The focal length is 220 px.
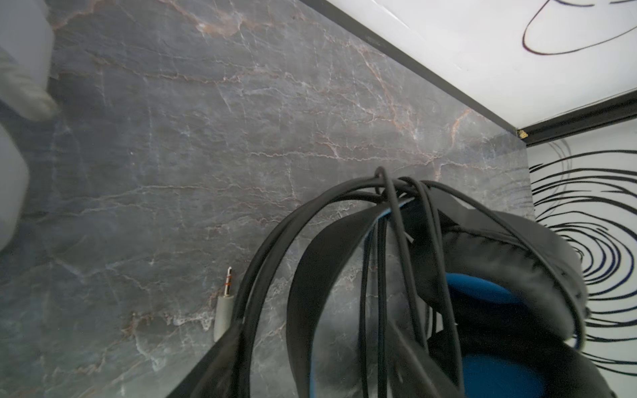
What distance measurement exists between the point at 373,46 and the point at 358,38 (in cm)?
3.1

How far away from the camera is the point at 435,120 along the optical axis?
263mm

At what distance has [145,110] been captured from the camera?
120 millimetres

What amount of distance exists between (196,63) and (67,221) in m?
0.102

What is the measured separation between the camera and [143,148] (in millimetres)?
117

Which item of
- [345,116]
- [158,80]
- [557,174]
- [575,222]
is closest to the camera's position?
[158,80]

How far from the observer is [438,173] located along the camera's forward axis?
252 mm

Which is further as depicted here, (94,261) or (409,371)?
(94,261)

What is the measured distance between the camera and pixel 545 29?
250 millimetres

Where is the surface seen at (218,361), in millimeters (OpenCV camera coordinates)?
(-31, 47, 68)

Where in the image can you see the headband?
(321, 275)

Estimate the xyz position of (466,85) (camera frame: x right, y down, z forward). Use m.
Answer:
(0.213, -0.152, 0.325)

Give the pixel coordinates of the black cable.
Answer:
(382, 266)

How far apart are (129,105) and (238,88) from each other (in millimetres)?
60

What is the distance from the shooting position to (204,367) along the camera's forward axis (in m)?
0.067

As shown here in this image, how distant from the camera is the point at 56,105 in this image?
0.337 ft

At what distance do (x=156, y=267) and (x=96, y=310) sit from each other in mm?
27

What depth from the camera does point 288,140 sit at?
162 millimetres

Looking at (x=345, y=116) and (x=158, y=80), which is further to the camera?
(x=345, y=116)
